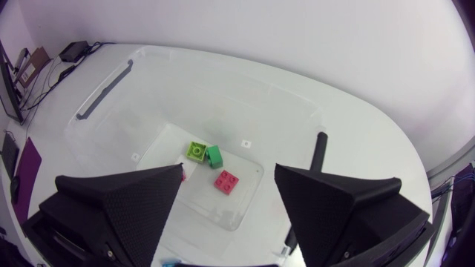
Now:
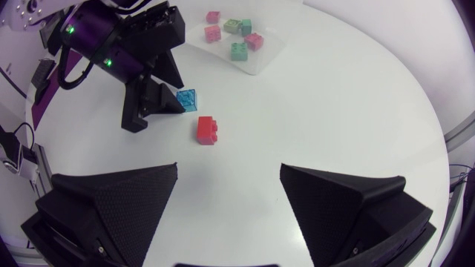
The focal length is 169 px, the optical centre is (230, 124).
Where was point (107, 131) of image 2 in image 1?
out of view
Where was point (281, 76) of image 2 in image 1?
[263, 223]
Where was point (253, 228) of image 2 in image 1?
out of view
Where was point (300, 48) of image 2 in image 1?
hidden
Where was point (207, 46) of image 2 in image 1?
hidden
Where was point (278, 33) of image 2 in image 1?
[254, 149]
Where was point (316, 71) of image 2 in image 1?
hidden
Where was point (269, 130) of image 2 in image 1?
out of view
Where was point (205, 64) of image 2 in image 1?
[178, 220]
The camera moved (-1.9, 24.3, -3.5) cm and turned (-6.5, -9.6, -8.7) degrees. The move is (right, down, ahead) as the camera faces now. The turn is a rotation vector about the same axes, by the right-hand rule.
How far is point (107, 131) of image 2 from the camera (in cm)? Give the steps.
In image 1: out of view, so can't triangulate
Depth by eye ≈ 26.5 cm
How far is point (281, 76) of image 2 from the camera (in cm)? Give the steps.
In image 1: (263, 223)
Lens distortion: too large to triangulate
Depth by eye ≈ 29.7 cm
